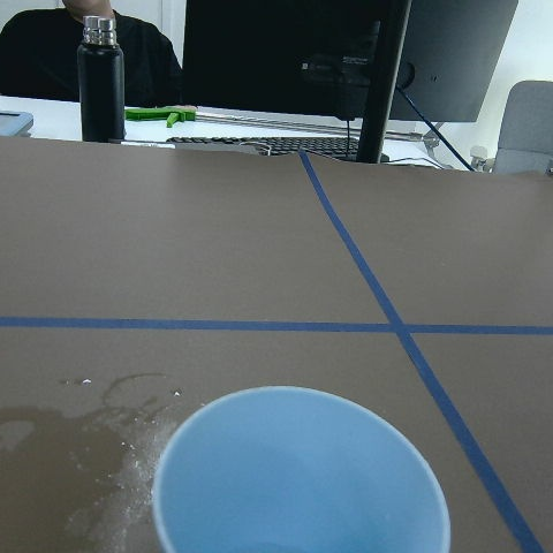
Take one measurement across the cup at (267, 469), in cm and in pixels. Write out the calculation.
True size ≈ 7.4 cm
Edges: (157, 469), (430, 469)
Size in pixels = 430 - 157 = 273 px
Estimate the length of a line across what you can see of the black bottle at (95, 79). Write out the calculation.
True size ≈ 6.8 cm
Edges: (78, 79), (123, 79)
Size in pixels = 123 - 78 = 45 px
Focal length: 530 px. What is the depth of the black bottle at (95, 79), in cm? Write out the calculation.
Distance = focal length * true size / size in pixels = 530 * 6.8 / 45 = 80.1 cm
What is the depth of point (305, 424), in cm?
16.9
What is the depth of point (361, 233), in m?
0.510
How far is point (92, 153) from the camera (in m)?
0.622
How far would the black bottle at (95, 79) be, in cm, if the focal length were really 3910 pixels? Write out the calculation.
Distance = focal length * true size / size in pixels = 3910 * 6.8 / 45 = 590.8 cm
